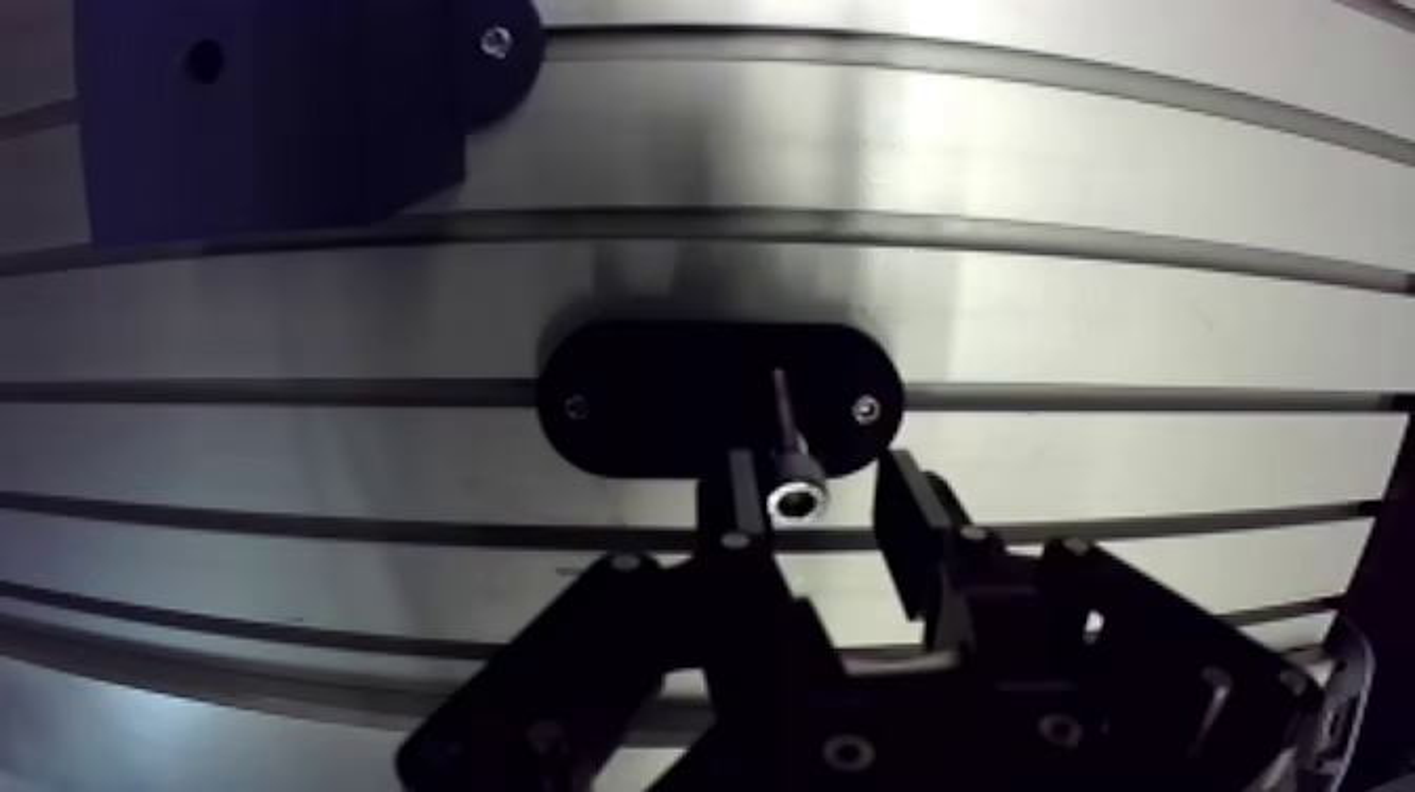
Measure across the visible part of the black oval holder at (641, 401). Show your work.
Real size ≈ 10.4 cm
Edge pixels: (535, 398), (904, 398)
Size in the image = 904 - 535 = 369 px
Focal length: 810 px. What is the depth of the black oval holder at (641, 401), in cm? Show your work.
Depth = focal length × real size / size in the image = 810 × 10.4 / 369 = 22.8 cm
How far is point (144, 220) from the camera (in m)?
0.144
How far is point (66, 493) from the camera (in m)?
0.254
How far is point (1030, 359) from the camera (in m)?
0.229
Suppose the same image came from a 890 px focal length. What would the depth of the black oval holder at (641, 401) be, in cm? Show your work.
Depth = focal length × real size / size in the image = 890 × 10.4 / 369 = 25.1 cm
